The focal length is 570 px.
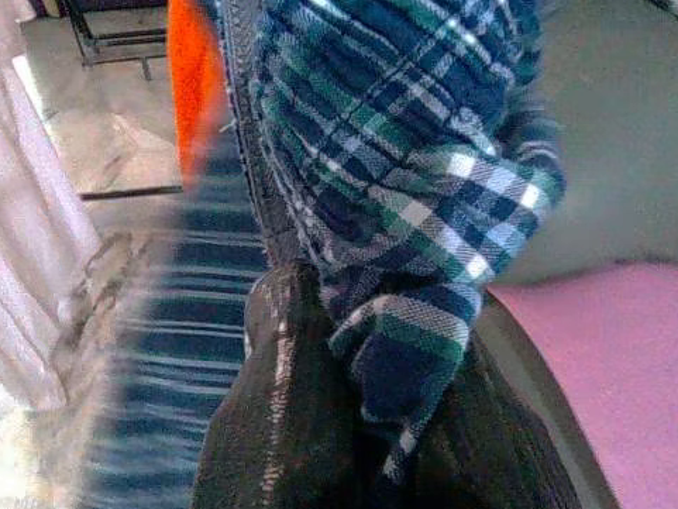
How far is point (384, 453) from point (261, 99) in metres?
0.045

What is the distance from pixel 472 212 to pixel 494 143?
0.010m

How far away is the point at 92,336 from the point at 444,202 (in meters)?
1.050

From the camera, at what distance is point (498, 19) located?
6.7 cm

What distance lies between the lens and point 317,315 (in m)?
0.070

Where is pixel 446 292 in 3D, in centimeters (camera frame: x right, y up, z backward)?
(1.1, -0.4, -6.2)

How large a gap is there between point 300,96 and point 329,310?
0.087ft

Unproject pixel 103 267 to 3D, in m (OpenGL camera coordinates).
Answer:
(-0.465, -0.025, -1.107)

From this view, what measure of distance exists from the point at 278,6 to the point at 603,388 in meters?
0.409

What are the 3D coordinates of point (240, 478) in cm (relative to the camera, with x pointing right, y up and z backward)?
(-1.0, -2.2, -5.5)

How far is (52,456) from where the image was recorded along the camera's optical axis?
84.3 cm

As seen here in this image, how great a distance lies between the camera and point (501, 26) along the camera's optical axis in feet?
0.220

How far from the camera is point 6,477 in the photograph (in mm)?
819

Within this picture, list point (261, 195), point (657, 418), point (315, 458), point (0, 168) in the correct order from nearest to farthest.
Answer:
point (315, 458), point (261, 195), point (657, 418), point (0, 168)

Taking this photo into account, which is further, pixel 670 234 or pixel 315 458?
pixel 670 234

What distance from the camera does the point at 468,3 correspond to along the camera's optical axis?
0.212 feet

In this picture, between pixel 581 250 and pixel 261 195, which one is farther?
pixel 581 250

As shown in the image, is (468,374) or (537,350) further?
(537,350)

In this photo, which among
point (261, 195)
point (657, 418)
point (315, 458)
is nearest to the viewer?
point (315, 458)

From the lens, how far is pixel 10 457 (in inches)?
33.10

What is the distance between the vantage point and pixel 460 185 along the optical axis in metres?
0.063

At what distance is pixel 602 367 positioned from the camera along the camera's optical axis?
417 mm

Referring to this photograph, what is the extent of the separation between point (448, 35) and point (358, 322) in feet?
0.110
